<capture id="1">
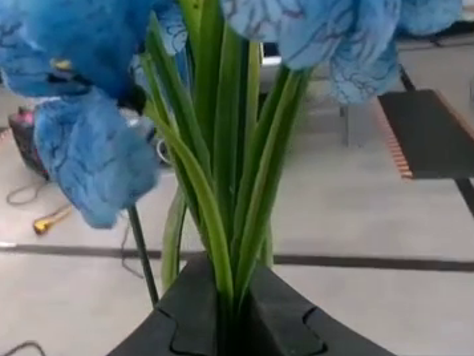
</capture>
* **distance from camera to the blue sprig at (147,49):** 0.09 meters.
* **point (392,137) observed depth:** 3.32 meters.
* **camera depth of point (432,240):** 2.18 meters.
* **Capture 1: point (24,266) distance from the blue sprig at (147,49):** 2.42 meters.
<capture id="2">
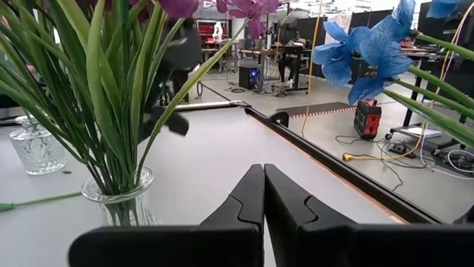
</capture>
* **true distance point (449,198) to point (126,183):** 2.51 meters.
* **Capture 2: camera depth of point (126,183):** 0.18 meters.
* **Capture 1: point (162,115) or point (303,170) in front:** Point (162,115).
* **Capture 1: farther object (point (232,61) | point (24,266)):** Point (24,266).
